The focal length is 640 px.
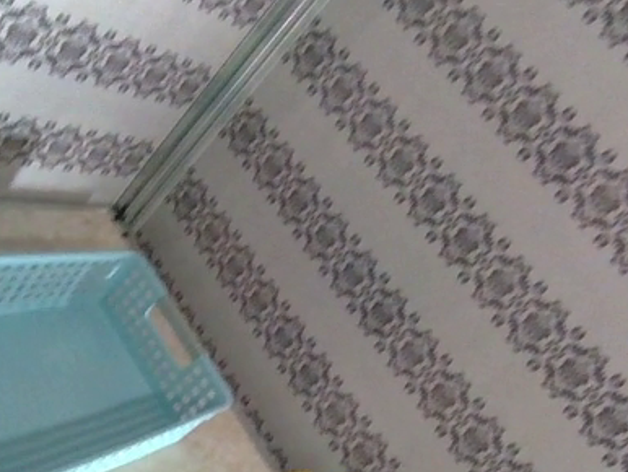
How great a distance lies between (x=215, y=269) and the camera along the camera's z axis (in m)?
0.887

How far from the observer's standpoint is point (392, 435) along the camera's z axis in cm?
75.2

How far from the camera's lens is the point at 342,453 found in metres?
0.787

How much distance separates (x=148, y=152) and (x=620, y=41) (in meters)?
0.590

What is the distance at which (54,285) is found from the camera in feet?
2.175

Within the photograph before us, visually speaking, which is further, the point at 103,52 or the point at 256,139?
the point at 256,139

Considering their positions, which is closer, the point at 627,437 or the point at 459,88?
the point at 627,437

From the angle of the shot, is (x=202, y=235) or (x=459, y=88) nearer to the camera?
(x=459, y=88)

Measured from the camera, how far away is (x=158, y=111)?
2.737 feet

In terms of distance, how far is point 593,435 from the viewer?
0.641 meters

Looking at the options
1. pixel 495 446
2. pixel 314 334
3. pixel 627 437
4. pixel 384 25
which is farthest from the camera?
pixel 314 334

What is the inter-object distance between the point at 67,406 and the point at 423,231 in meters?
0.420

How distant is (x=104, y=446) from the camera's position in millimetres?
607

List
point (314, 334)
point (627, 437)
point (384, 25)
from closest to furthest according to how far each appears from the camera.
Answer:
point (627, 437)
point (384, 25)
point (314, 334)

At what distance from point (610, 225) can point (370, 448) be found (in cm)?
37.6

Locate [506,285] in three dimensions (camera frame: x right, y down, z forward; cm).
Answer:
(20.7, 5.4, 68.6)

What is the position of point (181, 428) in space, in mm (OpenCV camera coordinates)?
(-126, 183, 598)

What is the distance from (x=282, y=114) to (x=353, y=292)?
24.5 cm

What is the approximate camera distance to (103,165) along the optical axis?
85.3 centimetres

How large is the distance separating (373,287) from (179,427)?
28.9 centimetres

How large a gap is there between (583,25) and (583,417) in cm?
39.7

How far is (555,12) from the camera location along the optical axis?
0.660 meters

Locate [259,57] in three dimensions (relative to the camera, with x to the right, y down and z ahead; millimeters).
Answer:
(-68, -223, 818)
